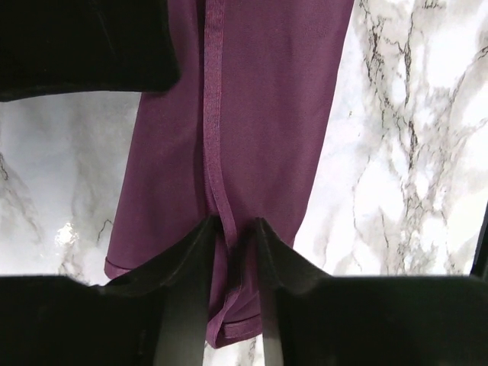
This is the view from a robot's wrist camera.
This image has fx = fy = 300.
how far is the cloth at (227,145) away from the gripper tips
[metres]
0.040
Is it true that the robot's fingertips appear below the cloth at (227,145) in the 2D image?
yes
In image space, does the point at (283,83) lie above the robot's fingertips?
yes
